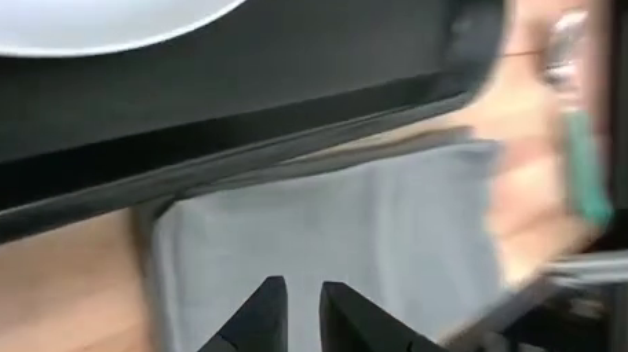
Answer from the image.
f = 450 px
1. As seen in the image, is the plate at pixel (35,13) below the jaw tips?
No.
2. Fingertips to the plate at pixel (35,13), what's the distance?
About 13.4 centimeters.
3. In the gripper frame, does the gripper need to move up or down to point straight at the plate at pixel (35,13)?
Up.
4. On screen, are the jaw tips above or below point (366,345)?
Above.
